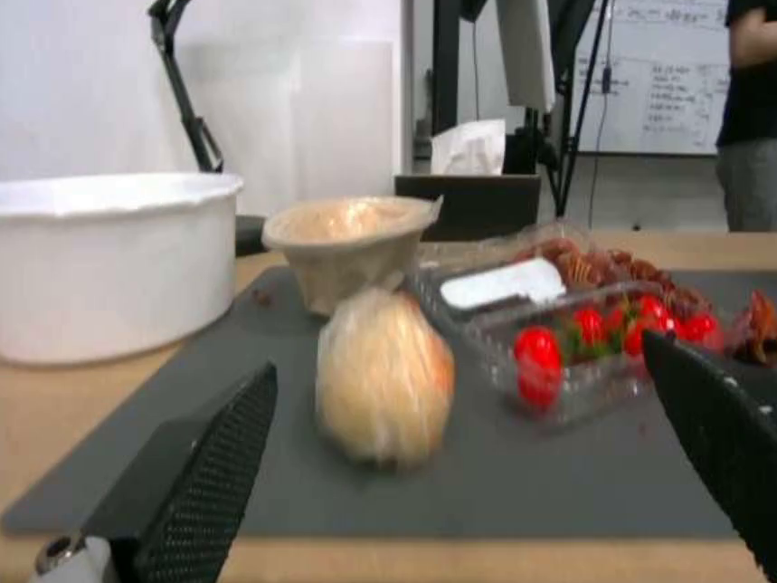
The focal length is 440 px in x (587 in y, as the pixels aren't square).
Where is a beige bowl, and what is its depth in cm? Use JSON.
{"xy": [345, 246], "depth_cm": 34.7}
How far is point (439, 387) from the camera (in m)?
0.23
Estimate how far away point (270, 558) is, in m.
0.18
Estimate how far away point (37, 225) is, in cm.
28.3
